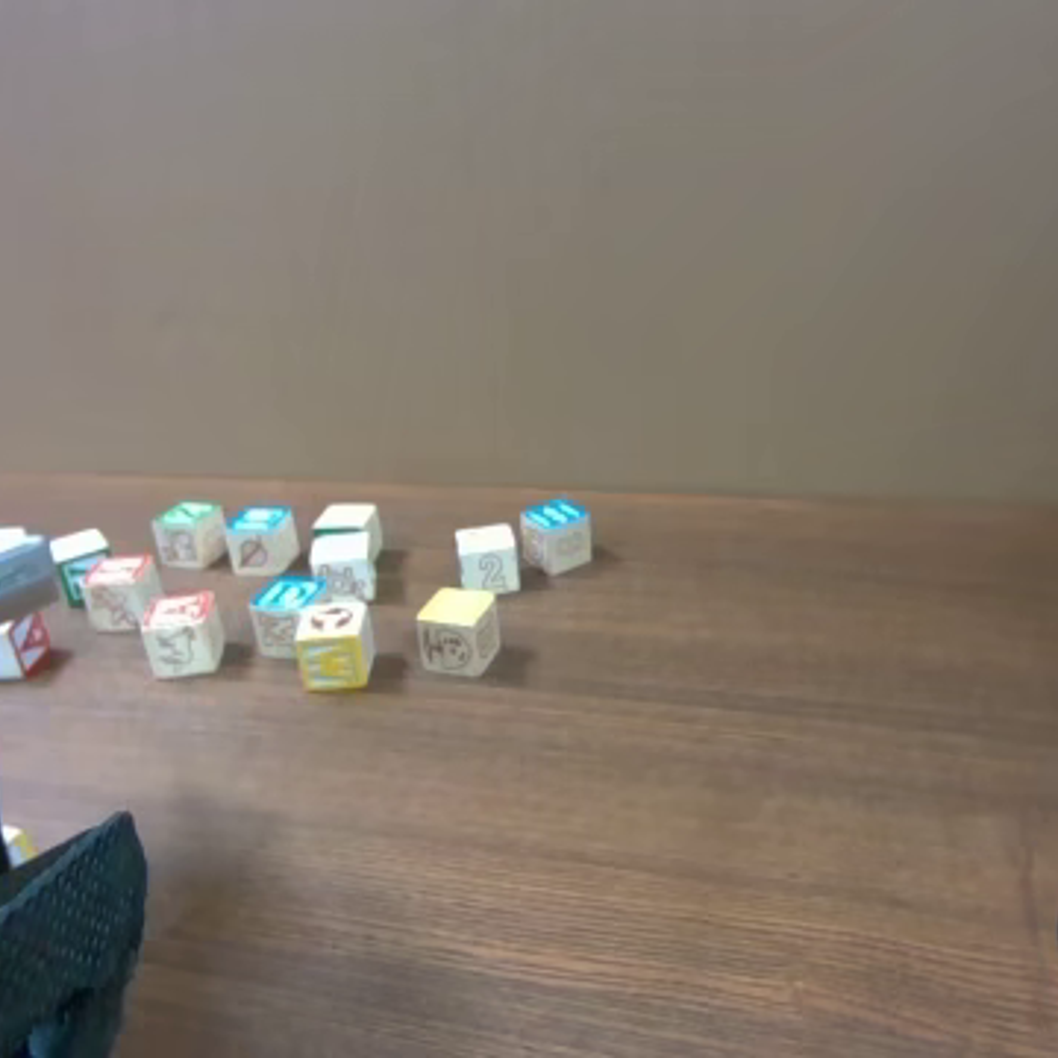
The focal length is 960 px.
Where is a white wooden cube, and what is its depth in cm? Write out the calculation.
Pixel: (180, 618)
Opposite edges: (177, 598), (189, 674)
Span in the image = √((189 - 177)² + (674 - 598)²) = 77 px
True span ≈ 3.7 cm
Distance from the camera = focal length · true span / span in the image = 960 · 3.7 / 77 = 46.1 cm
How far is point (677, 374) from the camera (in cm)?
61.0
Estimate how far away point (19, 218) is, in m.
0.649
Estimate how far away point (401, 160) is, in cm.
58.3
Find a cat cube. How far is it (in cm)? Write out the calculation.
Pixel: (459, 636)
Opposite edges: (458, 589), (458, 674)
Span in the image = 674 - 589 = 85 px
True span ≈ 4.1 cm
Distance from the camera = focal length · true span / span in the image = 960 · 4.1 / 85 = 46.3 cm
